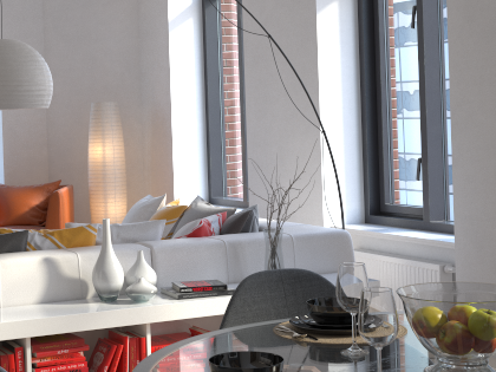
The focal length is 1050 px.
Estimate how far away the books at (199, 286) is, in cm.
517.1
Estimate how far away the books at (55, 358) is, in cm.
488.5
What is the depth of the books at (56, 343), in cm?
488.7
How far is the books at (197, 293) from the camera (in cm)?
519.4
